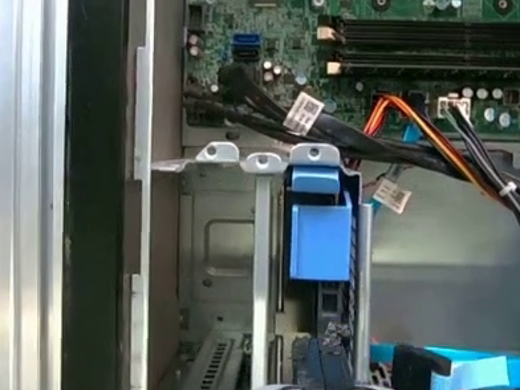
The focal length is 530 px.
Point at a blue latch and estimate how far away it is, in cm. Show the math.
Position in the image: (320, 236)
Edges: (321, 280), (322, 167)
Size in pixels = √((322 − 321)² + (280 − 167)²) = 113 px
Actual size ≈ 4.0 cm
Depth = focal length × actual size / size in pixels = 530 × 4.0 / 113 = 18.8 cm
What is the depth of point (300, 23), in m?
0.323
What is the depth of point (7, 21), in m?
0.345
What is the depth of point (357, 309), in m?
0.195
